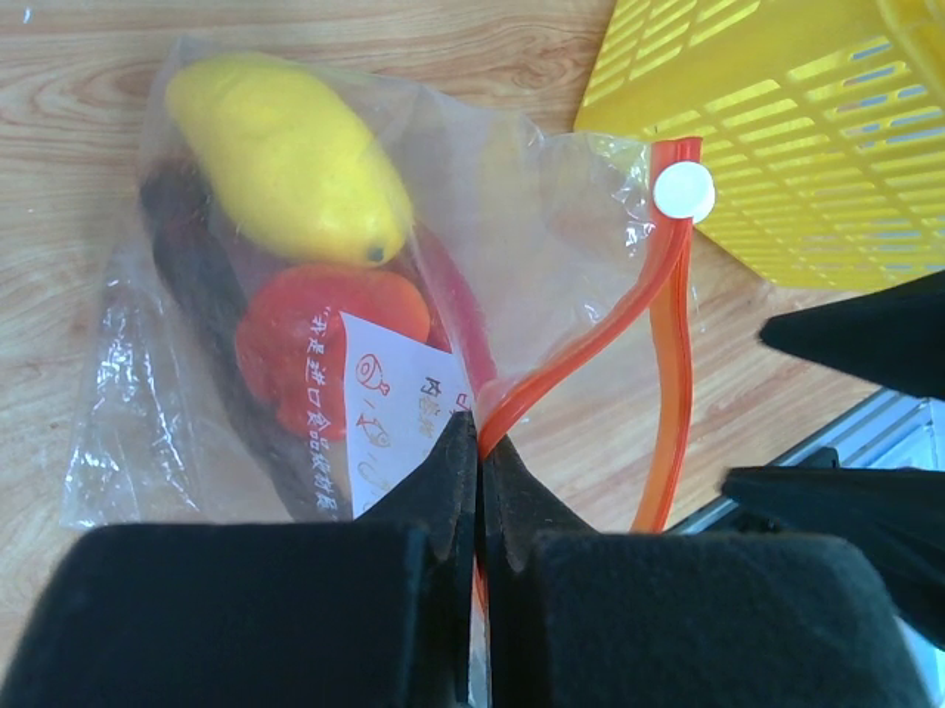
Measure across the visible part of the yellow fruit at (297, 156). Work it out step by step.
Real size ≈ 6.8 cm
Opposite edges: (222, 204), (358, 118)
Size in pixels = √((358 − 222)² + (204 − 118)²) = 161 px
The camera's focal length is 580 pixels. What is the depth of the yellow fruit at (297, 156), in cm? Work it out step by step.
Distance = focal length × real size / size in pixels = 580 × 6.8 / 161 = 24.5 cm
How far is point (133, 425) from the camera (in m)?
0.28
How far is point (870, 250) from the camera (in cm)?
37.3
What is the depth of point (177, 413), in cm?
29.0
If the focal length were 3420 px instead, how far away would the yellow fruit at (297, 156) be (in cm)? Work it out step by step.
Distance = focal length × real size / size in pixels = 3420 × 6.8 / 161 = 144.4 cm
